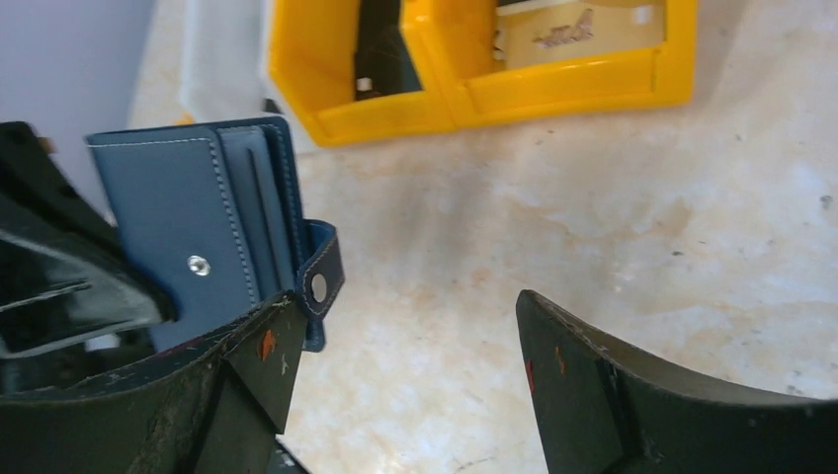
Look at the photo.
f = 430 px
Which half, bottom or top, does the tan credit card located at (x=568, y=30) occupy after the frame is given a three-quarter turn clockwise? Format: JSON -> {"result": "top"}
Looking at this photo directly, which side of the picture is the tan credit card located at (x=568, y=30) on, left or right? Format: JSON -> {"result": "right"}
